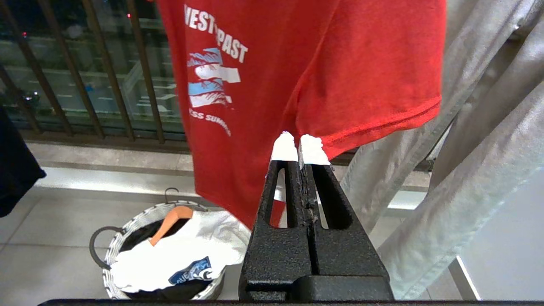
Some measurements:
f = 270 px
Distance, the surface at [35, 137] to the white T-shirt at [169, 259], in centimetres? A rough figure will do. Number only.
96

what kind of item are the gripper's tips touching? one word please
shirt

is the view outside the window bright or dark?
it's dark outside, with just a few small lights showing.

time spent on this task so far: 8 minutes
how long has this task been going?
8 minutes

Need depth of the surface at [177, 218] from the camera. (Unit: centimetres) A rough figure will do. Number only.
93

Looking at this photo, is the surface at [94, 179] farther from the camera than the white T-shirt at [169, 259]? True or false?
True

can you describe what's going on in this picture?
a black gripper with white tips is up against a red shirt with white and blue print, in front of a barred window with grey curtains on the right. below it on the tiled floor is a round basket holding white and dark clothes and an orange-brown hanger.

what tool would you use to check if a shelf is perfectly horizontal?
a spirit level

